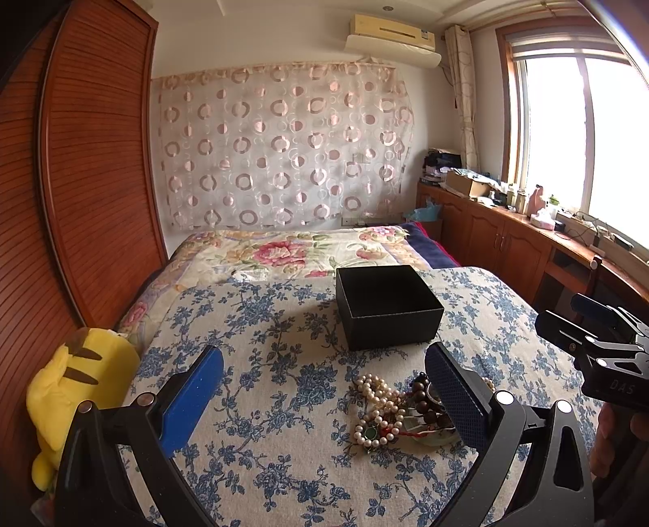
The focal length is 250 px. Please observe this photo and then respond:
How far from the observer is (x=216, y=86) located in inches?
58.48

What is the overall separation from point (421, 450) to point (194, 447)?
22.7cm

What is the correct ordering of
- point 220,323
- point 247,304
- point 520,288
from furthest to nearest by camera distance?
point 520,288 > point 247,304 > point 220,323

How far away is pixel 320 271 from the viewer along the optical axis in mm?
1100

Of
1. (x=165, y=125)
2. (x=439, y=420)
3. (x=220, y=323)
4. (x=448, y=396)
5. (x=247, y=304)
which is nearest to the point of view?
(x=448, y=396)

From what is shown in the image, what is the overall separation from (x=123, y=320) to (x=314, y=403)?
818 mm

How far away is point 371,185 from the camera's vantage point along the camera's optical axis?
2.128 metres

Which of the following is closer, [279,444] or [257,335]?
[279,444]

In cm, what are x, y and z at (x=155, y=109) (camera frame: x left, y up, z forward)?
(147.4, 145.2, 143.0)

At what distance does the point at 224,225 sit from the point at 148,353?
1999 millimetres

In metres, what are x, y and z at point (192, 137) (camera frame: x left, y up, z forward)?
(1.116, 1.173, 1.662)

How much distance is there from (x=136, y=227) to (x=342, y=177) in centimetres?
169.8

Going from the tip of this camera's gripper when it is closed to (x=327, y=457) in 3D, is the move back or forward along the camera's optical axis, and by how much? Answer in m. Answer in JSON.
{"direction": "forward", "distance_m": 0.059}

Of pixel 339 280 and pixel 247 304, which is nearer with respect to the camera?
pixel 339 280

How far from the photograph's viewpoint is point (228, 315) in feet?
1.244

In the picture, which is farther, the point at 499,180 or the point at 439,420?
the point at 499,180

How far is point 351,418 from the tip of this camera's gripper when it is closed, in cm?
15.3

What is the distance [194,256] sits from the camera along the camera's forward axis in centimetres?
114.1

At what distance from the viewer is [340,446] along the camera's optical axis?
20.0cm

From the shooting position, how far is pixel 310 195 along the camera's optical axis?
2118 mm

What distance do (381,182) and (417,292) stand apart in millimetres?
1989

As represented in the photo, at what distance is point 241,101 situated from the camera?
1607 mm

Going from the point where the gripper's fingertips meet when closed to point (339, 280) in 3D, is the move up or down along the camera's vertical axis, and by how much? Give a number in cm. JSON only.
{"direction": "up", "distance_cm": 2.8}

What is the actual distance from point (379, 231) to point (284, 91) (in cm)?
141.7

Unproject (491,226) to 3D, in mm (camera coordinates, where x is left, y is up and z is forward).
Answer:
(-1115, 329, 1373)

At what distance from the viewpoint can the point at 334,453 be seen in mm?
193

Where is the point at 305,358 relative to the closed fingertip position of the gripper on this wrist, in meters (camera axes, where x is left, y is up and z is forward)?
(0.024, -0.070, 0.175)
